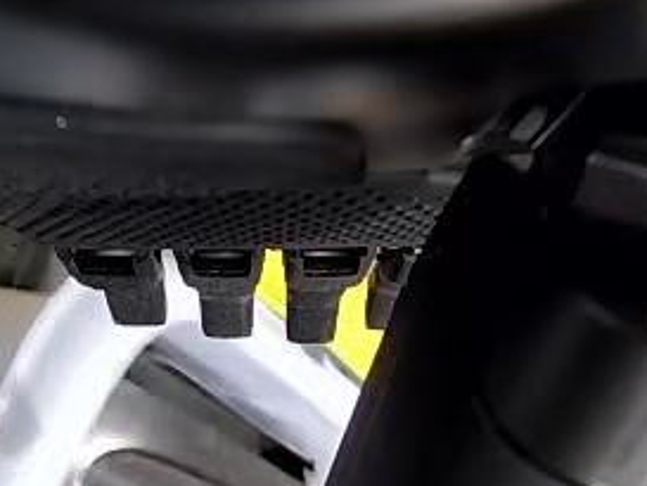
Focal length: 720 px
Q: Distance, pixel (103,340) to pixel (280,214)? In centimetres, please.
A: Looks like 21.1 cm.
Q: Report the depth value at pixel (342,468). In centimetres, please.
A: Around 8.1 cm.
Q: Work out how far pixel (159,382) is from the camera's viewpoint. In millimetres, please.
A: Depth: 346 mm.
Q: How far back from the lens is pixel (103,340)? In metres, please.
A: It's about 0.285 m away.
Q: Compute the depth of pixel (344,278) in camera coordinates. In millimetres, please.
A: It's 137 mm away.
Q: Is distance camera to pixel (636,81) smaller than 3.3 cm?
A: no
